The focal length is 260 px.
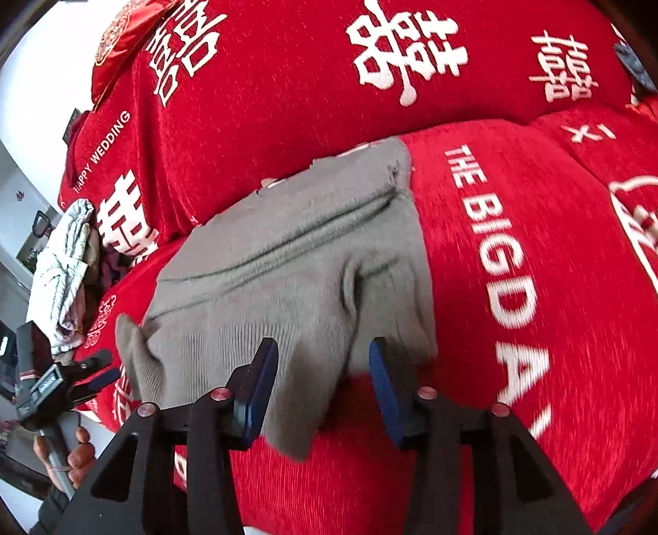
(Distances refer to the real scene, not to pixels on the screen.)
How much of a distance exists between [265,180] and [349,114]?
21.0cm

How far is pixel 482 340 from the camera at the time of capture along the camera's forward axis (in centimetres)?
12.3

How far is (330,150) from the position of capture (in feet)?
1.39

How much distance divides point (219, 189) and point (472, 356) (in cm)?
53.8

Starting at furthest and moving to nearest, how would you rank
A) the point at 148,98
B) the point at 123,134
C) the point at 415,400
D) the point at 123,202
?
1. the point at 123,202
2. the point at 123,134
3. the point at 148,98
4. the point at 415,400

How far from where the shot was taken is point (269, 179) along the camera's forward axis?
1.574 ft

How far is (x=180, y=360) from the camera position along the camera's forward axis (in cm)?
19.8

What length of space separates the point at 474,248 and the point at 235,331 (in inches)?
7.63

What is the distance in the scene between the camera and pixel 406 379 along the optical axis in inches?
3.26

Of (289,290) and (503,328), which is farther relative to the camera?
(289,290)

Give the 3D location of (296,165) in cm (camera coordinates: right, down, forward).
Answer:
(-6.0, -19.0, 45.1)

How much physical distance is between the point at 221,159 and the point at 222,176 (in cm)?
3.9

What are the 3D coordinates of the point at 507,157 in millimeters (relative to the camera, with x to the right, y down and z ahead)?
(200, -125, 219)

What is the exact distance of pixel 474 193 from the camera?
0.658 feet

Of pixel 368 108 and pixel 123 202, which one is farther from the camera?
pixel 123 202

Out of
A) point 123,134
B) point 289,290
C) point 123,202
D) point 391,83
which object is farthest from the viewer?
point 123,202

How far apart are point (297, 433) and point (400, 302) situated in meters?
0.10

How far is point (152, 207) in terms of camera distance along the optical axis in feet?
1.83

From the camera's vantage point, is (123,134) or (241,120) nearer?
(241,120)

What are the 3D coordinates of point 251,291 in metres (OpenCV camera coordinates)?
(-0.073, 0.022, 0.234)

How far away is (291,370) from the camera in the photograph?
0.493ft

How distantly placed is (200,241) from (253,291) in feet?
0.78

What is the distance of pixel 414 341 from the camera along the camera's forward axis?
0.448ft
